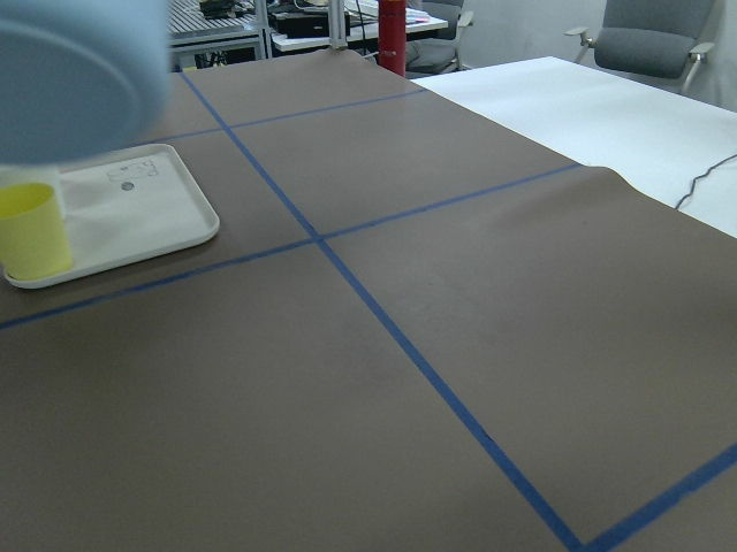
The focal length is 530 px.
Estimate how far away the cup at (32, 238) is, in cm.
54.7
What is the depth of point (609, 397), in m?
0.406
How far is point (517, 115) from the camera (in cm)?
121.6
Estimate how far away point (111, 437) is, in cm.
38.8
